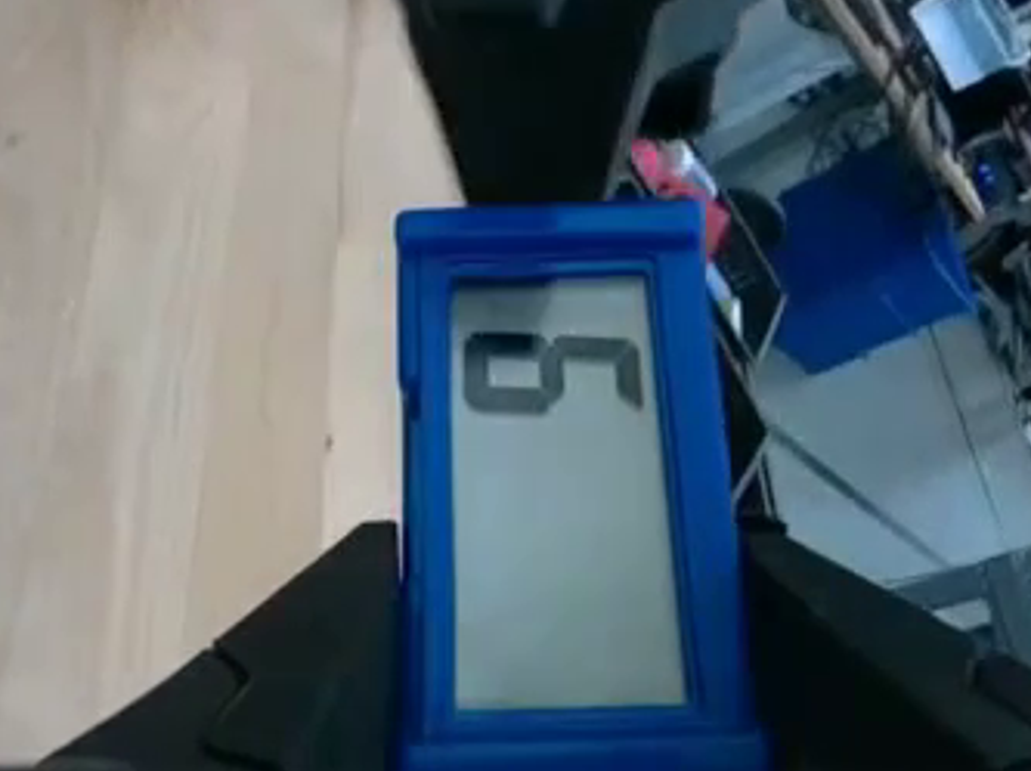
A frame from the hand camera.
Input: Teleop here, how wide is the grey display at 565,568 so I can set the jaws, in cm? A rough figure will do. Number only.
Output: 2
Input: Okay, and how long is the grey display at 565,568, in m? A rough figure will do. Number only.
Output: 0.05
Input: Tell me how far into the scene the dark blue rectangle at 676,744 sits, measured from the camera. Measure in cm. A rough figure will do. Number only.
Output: 9
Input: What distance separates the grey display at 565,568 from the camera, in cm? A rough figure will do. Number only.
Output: 10
